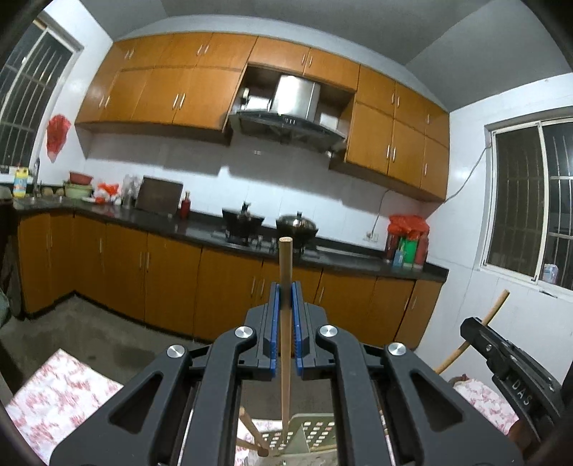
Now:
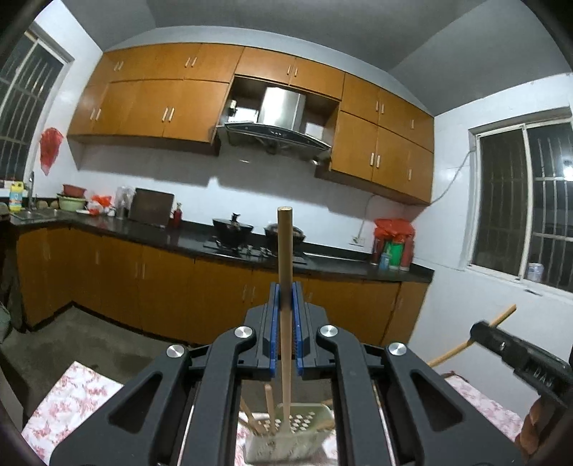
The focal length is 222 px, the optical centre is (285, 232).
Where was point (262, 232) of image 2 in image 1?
[273, 224]
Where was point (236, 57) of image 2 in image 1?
[249, 46]
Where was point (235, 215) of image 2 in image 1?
[245, 205]
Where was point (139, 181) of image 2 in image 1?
[148, 169]
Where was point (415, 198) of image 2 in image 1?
[430, 194]
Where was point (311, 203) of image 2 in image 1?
[324, 196]
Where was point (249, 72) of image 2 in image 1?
[262, 61]
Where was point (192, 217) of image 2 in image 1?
[201, 206]
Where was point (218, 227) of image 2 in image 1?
[227, 217]
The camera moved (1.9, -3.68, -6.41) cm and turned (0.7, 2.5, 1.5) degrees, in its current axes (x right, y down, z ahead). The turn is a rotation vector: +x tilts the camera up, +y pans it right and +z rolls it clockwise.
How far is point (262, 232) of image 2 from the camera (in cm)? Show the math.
Match in image 1: (273, 224)
Lens distortion: small
Corrected for the turn = (273, 224) rotated by (-0.7, -2.5, -1.5) degrees = (263, 227)
Shift in y = 227 - 232 = -5 px, too small to triangulate
Depth by eye ≈ 190.8 cm
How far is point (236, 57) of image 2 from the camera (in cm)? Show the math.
Match in image 1: (249, 46)
Lens distortion: too large to triangulate
Depth by eye ≈ 136.9 cm
